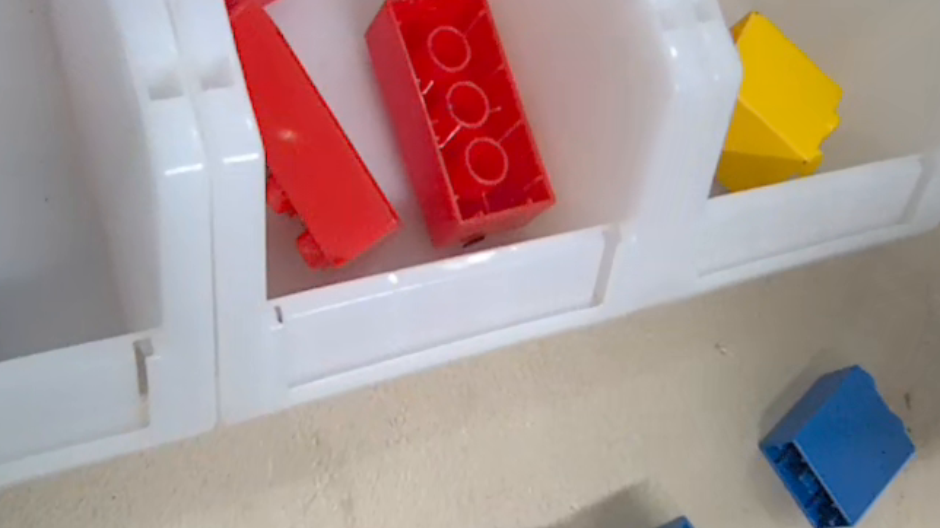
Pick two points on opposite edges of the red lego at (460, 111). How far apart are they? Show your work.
Real size ≈ 3.8 cm
Edges: (396, 133), (517, 92)
Size in the image = sqrt((517 - 396)^2 + (133 - 92)^2) = 128 px
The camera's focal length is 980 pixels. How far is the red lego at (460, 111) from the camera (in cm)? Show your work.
Distance from the camera = focal length * real size / size in the image = 980 * 3.8 / 128 = 29.1 cm
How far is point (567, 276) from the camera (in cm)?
25.2
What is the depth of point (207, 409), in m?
0.218
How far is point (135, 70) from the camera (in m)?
0.184
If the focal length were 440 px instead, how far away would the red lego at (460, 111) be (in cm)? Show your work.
Distance from the camera = focal length * real size / size in the image = 440 * 3.8 / 128 = 13.1 cm
